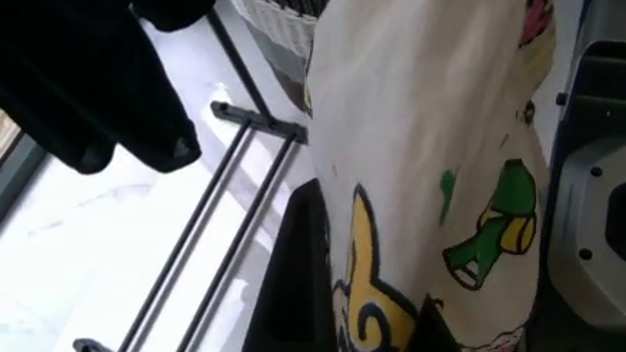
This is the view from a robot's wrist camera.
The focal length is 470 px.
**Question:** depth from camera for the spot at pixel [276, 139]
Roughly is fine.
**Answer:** 129 cm

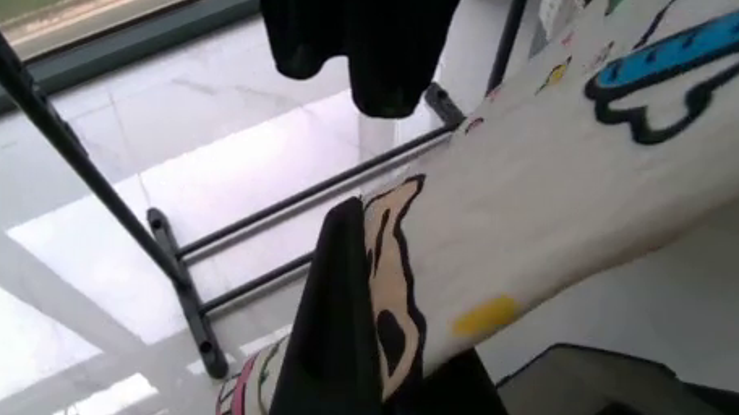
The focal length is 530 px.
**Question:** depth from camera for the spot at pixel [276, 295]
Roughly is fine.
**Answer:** 109 cm

